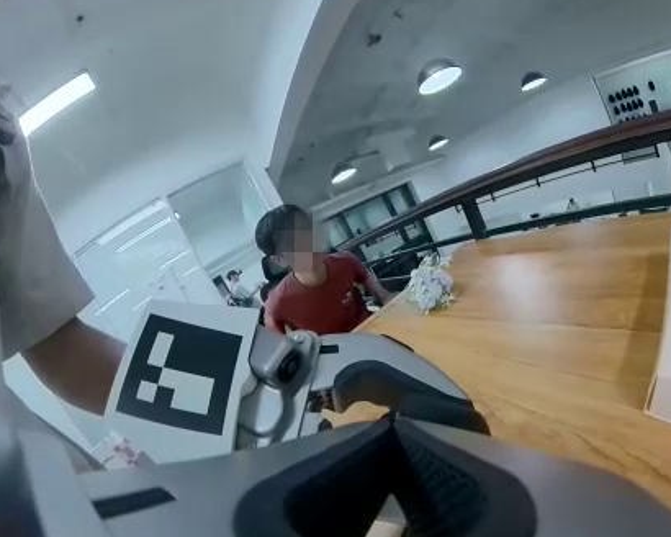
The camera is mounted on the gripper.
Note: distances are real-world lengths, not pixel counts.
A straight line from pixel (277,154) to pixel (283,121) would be 54.6 cm long.
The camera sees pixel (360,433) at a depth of 8.6 cm.
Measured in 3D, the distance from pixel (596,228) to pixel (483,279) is 33.2 cm.
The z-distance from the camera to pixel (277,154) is 246.5 cm.
